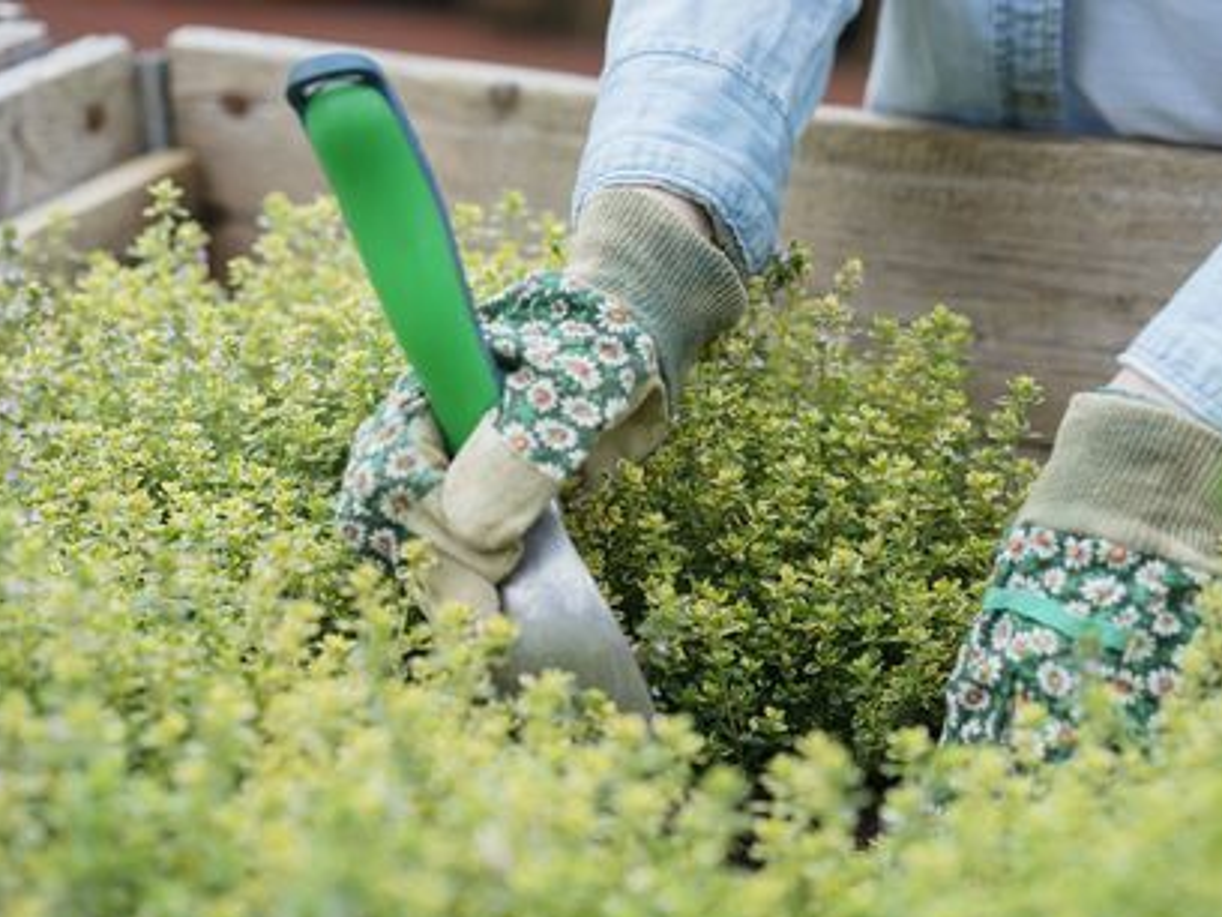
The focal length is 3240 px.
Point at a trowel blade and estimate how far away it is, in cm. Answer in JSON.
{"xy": [567, 618], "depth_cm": 128.5}
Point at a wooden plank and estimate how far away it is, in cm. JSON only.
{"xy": [846, 199], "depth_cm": 170.8}
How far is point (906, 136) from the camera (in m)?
1.674
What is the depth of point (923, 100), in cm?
167.9
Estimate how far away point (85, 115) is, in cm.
183.6
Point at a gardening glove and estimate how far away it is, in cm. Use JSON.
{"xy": [549, 397], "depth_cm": 130.0}
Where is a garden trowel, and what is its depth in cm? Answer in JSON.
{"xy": [453, 349], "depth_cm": 128.8}
